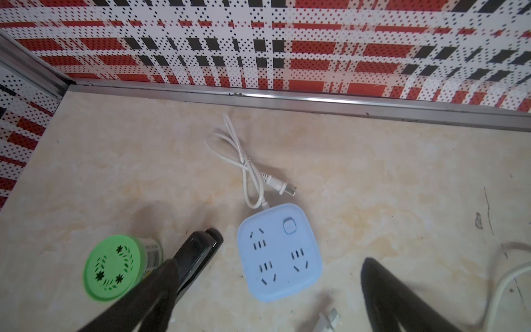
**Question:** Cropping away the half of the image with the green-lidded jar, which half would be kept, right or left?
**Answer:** right

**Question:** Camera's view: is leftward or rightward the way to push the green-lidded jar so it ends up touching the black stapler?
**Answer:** rightward

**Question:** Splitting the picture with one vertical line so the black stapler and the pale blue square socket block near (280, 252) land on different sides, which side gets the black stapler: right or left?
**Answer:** left

